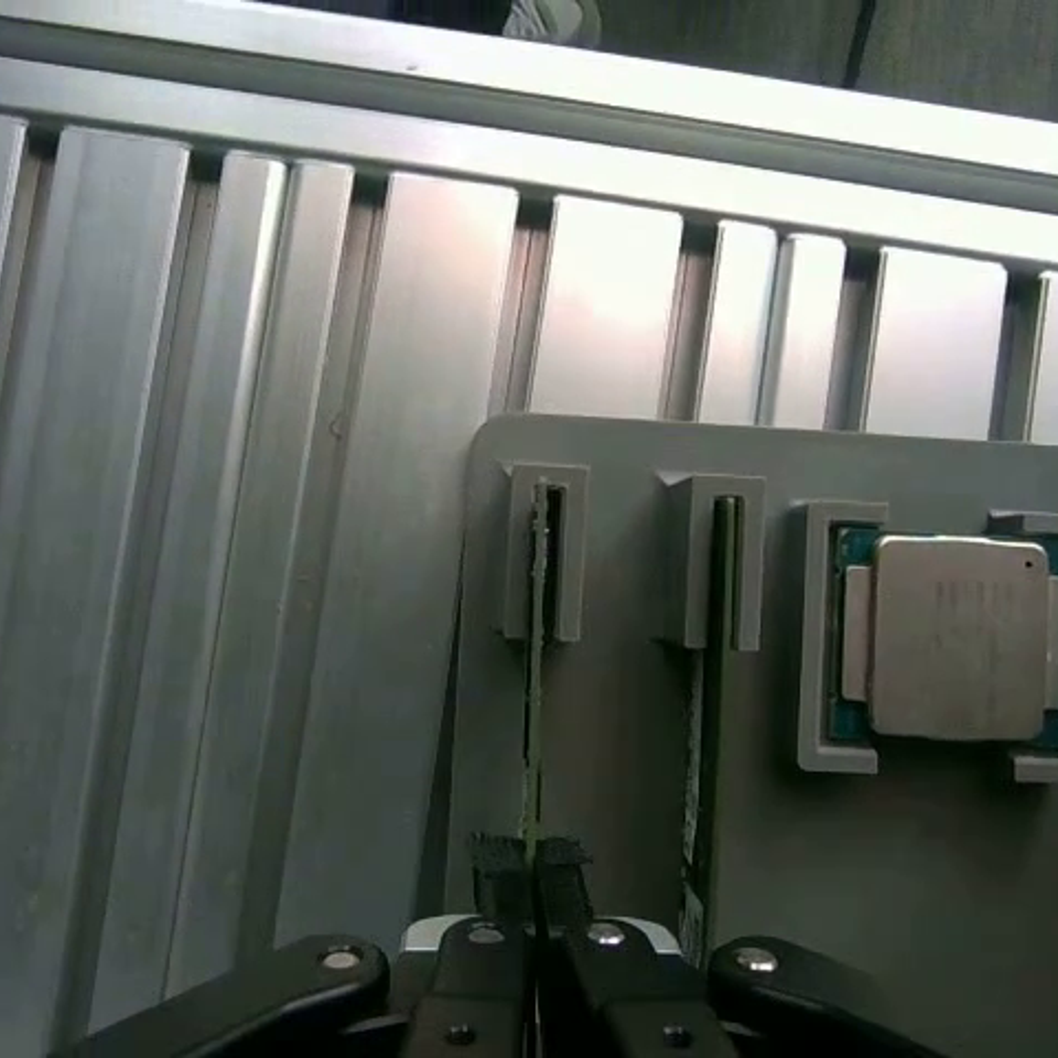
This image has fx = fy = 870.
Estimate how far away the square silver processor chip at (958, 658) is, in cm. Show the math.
Real size ≈ 4.2 cm
Endpoints: (956, 740), (962, 539)
Apparent size = sqrt((962 - 956)^2 + (740 - 539)^2) = 201 px
Distance from the camera = focal length * real size / apparent size = 870 * 4.2 / 201 = 18.2 cm
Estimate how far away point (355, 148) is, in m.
0.207
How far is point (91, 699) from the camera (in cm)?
20.2
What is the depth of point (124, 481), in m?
0.204
